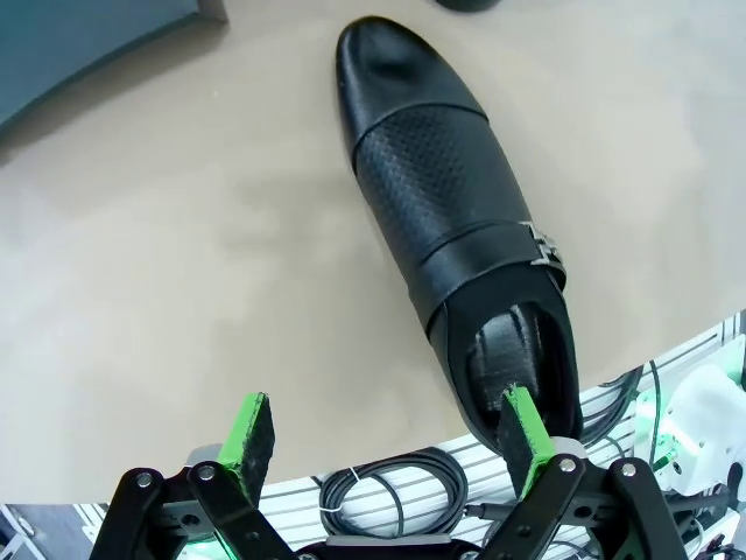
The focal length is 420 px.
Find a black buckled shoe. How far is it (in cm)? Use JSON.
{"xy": [483, 273], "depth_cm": 18.2}
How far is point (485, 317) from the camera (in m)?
0.180
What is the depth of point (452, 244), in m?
0.190
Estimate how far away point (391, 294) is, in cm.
26.9
